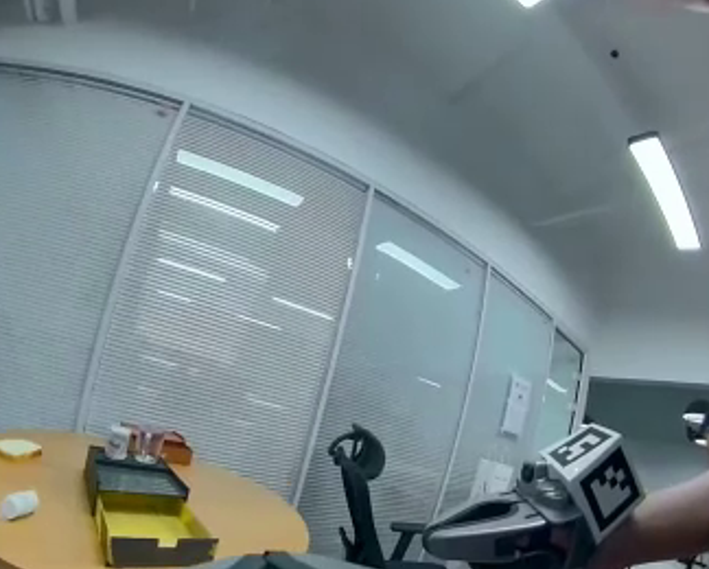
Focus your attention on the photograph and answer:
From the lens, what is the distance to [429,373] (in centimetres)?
204.2

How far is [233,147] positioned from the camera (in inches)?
65.19

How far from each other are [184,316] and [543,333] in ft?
9.384

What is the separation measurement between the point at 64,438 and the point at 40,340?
1.655ft

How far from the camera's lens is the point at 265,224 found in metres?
1.654

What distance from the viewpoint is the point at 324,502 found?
4.900 feet

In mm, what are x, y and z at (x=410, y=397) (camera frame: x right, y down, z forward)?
(351, 648, 1923)

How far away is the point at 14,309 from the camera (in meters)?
0.925

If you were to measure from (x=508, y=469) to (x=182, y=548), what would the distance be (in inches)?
62.66

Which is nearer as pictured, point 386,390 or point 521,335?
point 386,390

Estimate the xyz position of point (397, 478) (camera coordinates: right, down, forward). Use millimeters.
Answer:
(308, 1118, 1773)

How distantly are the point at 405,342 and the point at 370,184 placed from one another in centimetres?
94.3

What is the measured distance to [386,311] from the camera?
6.371 feet

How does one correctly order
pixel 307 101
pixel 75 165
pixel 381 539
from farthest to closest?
1. pixel 307 101
2. pixel 381 539
3. pixel 75 165

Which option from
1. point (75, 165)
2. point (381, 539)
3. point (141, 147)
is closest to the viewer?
point (75, 165)

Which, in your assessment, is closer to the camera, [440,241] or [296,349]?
[296,349]

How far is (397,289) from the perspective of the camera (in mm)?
2020

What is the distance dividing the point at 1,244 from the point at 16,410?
2.464 ft

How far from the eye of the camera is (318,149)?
1914mm

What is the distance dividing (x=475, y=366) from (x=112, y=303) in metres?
2.231

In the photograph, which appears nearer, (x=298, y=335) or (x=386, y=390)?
(x=298, y=335)

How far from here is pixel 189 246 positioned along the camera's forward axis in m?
1.420

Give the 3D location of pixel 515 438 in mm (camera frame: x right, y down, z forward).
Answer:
(1344, 1131, 2445)
